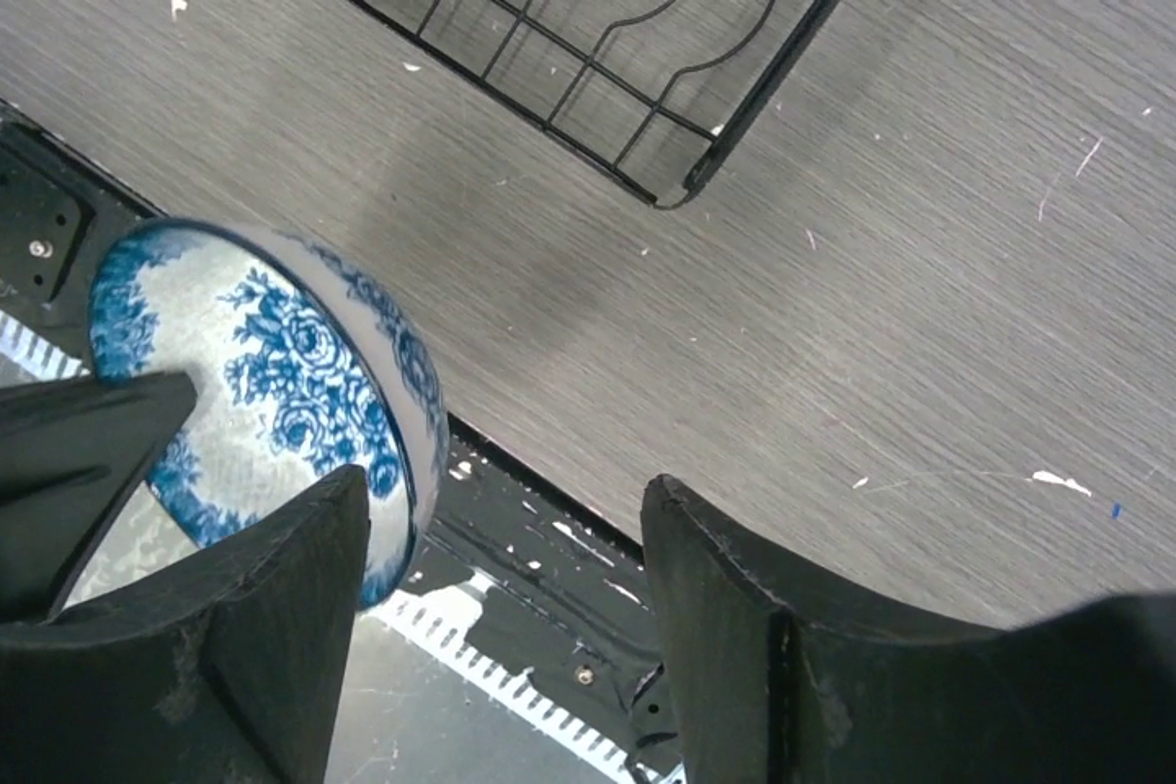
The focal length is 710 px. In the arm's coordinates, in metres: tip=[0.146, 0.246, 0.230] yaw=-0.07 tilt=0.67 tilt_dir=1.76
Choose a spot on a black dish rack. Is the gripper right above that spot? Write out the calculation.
Black dish rack: pixel (644, 77)
Spot straight below the gripper: (597, 339)
Error right in the picture ≈ 0.019 m
Error up in the picture ≈ 0.123 m
Picture right, in the arm's axes = (cos(yaw), sin(yaw)) = (cos(-0.07), sin(-0.07)) = (0.998, -0.070)
Picture up, in the arm's axes = (-sin(yaw), cos(yaw)) = (0.070, 0.998)
Move = error right · picture right + error up · picture up = 0.019 · (0.998, -0.070) + 0.123 · (0.070, 0.998) = (0.028, 0.121) m
Goal = tip + move = (0.146, 0.246) + (0.028, 0.121) = (0.174, 0.367) m
Distance to move = √(0.028² + 0.121²) = 0.124 m
Lined up (within 0.02 m)? 0.124 ≥ 0.02, so no
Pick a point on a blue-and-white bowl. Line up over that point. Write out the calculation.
Blue-and-white bowl: pixel (234, 306)
Spot straight below the gripper: (597, 339)
Error right in the picture ≈ -0.093 m
Error up in the picture ≈ 0.032 m
Picture right, in the arm's axes = (cos(yaw), sin(yaw)) = (cos(-0.07), sin(-0.07)) = (0.998, -0.070)
Picture up, in the arm's axes = (-sin(yaw), cos(yaw)) = (0.070, 0.998)
Move = error right · picture right + error up · picture up = -0.093 · (0.998, -0.070) + 0.032 · (0.070, 0.998) = (-0.091, 0.038) m
Goal = tip + move = (0.146, 0.246) + (-0.091, 0.038) = (0.055, 0.284) m
Distance to move = √((-0.091)² + 0.038²) = 0.099 m
Lined up before the move (within 0.02 m)? 0.099 ≥ 0.02, so no
